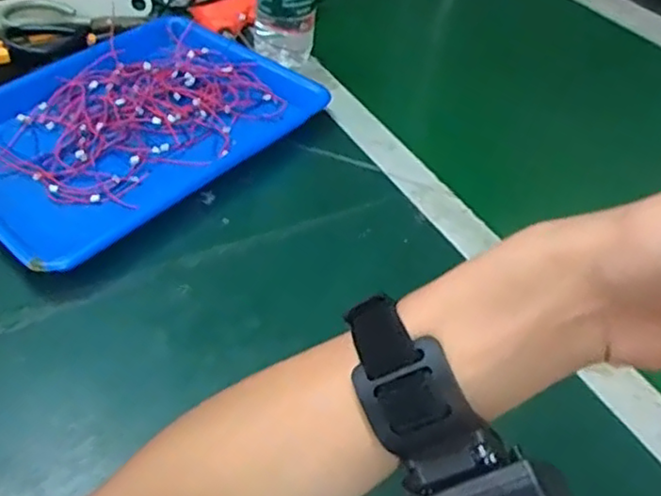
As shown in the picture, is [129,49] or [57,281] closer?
[57,281]

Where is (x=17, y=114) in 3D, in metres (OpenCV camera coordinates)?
(-0.309, -0.132, 0.599)

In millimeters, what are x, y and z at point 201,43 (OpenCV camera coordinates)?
(-146, -232, 710)

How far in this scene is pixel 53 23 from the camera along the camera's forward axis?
2.296 feet

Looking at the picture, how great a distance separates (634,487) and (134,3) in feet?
2.188

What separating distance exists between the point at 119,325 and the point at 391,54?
0.883 metres

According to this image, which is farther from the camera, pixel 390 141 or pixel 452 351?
pixel 390 141

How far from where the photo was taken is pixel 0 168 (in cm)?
55.2

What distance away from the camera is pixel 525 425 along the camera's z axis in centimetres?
45.0

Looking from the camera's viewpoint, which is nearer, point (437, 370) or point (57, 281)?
point (437, 370)

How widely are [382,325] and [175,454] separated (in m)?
0.109

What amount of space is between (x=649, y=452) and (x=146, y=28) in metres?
0.618

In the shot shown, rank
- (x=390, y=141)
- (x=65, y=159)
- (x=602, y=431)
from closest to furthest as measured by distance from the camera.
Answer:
(x=602, y=431)
(x=65, y=159)
(x=390, y=141)

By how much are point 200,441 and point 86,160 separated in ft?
1.207

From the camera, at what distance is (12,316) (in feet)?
1.461

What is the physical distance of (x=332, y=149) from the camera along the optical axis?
60.8 cm

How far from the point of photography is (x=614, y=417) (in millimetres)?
439

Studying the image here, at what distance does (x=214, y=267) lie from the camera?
0.493 m

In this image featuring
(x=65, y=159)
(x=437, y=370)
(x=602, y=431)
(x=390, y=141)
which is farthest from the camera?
(x=390, y=141)

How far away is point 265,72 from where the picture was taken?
66.4 centimetres

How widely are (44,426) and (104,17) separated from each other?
499 mm

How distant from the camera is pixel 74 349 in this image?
1.401 ft

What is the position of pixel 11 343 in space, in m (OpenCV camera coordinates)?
(-0.224, 0.067, 0.430)
